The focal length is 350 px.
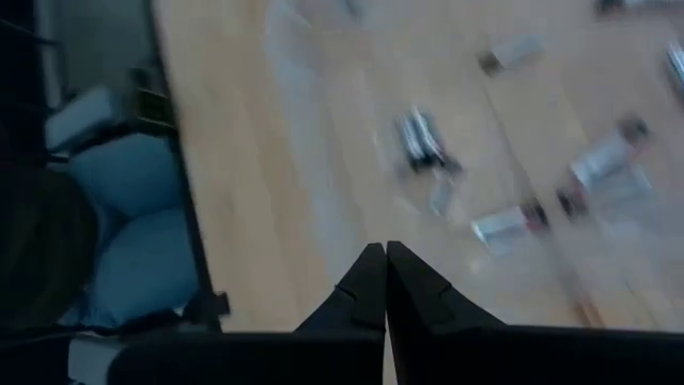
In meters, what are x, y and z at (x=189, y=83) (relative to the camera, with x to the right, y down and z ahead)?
(-0.191, -0.135, 0.425)

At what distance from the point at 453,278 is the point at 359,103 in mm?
173

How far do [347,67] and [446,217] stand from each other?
0.17 meters

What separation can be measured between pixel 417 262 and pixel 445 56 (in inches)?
9.84

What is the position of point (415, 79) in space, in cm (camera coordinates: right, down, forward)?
(6.0, -9.8, 29.7)

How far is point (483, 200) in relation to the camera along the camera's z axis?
266 mm

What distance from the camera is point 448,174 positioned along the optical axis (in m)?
0.28

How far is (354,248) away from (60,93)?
2678mm

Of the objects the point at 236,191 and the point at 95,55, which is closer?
the point at 236,191

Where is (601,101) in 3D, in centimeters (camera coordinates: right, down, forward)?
(17.7, -6.4, 23.6)

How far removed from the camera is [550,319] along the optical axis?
0.788 feet

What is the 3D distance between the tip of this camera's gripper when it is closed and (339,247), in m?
0.21

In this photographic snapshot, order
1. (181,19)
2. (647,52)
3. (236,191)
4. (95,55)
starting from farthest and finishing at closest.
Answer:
(95,55) > (181,19) > (236,191) > (647,52)

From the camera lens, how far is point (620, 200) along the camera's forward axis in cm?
22.8

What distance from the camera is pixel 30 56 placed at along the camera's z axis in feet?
6.79

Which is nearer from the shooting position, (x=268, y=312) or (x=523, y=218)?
(x=523, y=218)

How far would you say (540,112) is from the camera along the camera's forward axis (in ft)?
0.83

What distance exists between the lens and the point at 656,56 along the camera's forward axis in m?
0.23

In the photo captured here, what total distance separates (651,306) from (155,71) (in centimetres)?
55.0

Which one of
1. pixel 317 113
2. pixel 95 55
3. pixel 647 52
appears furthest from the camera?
pixel 95 55

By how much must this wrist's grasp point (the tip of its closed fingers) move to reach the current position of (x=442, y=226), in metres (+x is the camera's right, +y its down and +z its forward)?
(0.068, 0.007, 0.169)

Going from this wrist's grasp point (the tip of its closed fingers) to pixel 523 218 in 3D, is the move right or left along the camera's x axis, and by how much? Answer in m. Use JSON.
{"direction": "right", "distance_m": 0.120}

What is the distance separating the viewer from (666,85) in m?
0.22

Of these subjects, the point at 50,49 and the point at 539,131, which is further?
the point at 50,49

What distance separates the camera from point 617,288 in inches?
8.85

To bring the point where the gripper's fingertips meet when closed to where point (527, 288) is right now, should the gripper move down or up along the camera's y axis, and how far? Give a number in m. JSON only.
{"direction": "down", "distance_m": 0.050}

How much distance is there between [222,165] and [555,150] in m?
0.32
